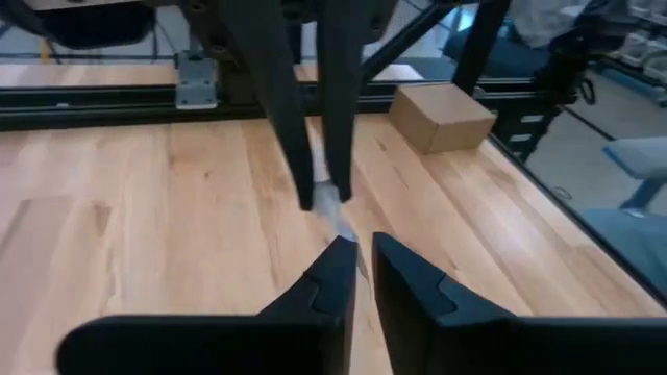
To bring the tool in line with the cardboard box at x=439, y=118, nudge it right.
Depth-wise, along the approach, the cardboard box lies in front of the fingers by 360 mm.
